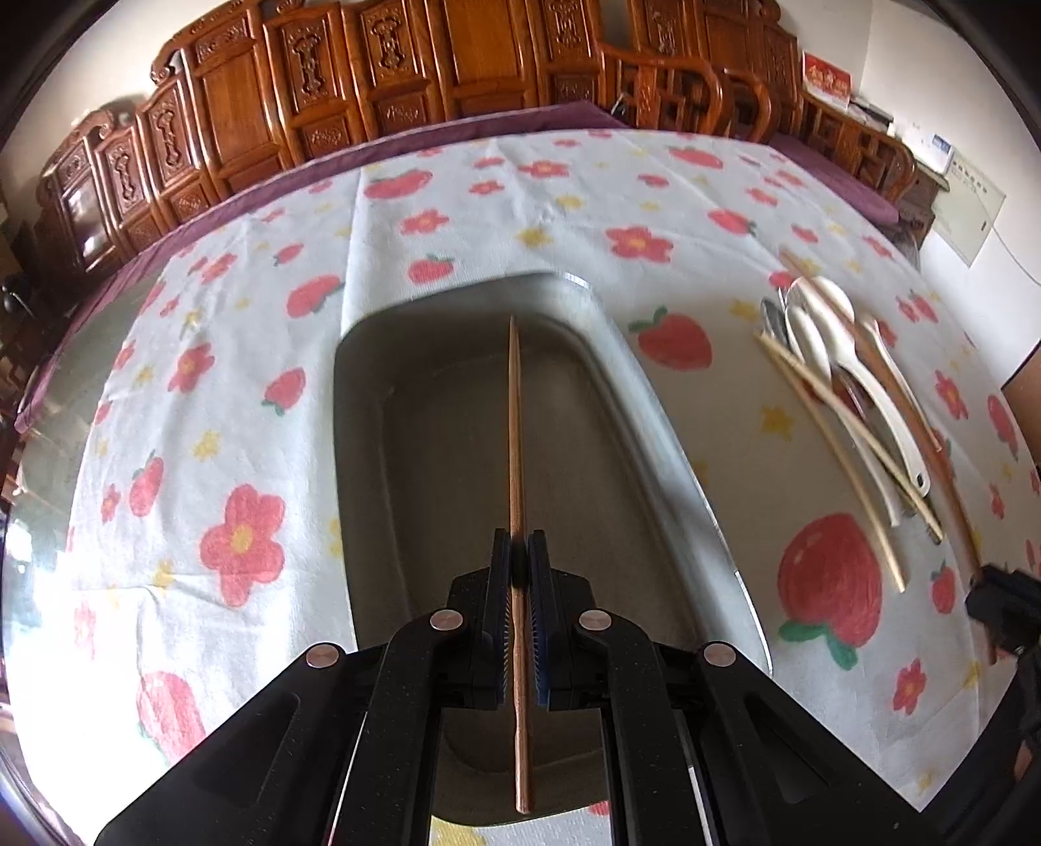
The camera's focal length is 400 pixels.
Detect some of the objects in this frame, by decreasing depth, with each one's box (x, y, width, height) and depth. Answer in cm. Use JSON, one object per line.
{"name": "metal spoon", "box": [761, 297, 31, 52], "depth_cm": 21.4}
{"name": "gray metal tray", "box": [334, 273, 435, 552], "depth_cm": 21.3}
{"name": "white spoon", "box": [786, 305, 116, 222], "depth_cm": 20.8}
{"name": "metal spoon", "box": [785, 303, 46, 81], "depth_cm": 20.7}

